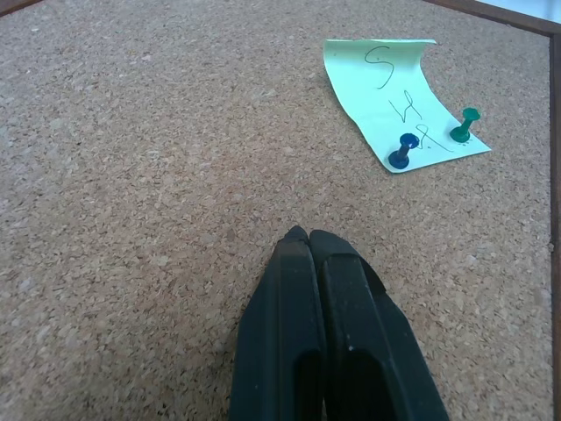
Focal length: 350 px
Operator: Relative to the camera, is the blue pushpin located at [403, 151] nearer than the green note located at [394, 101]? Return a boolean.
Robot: True
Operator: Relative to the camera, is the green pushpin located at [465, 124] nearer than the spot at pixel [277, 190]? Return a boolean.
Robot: False
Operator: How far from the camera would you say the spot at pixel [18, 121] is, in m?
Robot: 0.127 metres.
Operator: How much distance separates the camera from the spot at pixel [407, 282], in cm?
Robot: 10.3 centimetres.
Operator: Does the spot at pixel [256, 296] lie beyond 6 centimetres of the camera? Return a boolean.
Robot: True
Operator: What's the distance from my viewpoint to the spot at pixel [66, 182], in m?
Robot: 0.112 metres.
